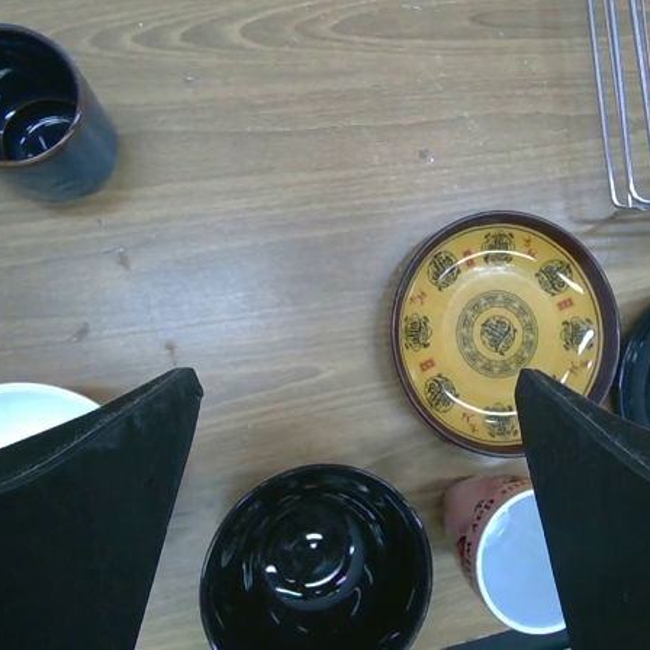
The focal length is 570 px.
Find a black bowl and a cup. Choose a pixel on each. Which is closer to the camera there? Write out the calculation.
Black bowl: pixel (319, 559), depth ≈ 31.7 cm
Cup: pixel (3, 97), depth ≈ 28.1 cm
Comparison: 28.1 < 31.7
Closer: cup
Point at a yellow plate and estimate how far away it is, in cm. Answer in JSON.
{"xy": [502, 295], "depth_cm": 36.5}
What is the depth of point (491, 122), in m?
0.378
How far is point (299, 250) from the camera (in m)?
0.345
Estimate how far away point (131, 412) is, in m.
0.112
